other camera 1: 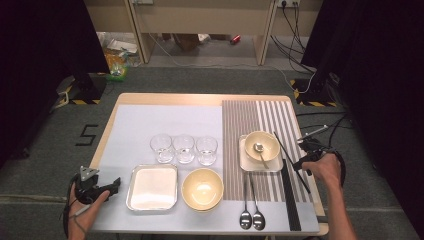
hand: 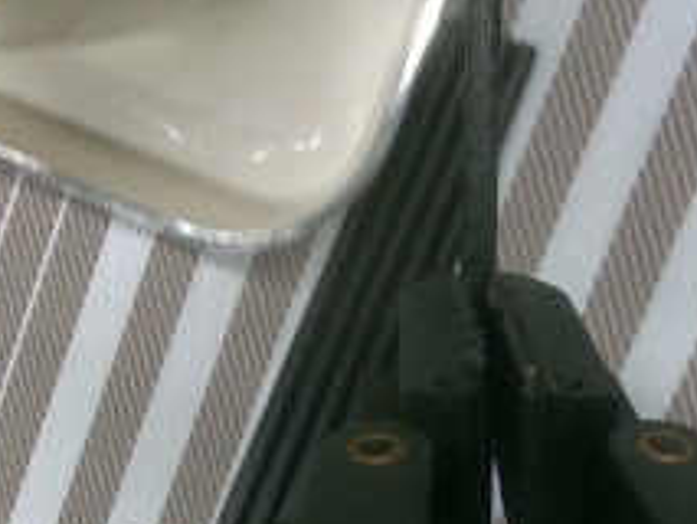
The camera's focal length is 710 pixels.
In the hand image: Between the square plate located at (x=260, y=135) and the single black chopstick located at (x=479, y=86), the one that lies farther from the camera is the square plate.
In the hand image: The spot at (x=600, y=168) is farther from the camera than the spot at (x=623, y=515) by 3.0in.
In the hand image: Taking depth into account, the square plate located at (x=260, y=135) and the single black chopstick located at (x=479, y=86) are 2.8in apart.
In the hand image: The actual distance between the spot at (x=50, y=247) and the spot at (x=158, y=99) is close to 1.6in.
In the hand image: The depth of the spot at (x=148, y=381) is 6.4in.
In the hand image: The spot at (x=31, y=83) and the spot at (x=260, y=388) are 3.4in apart.
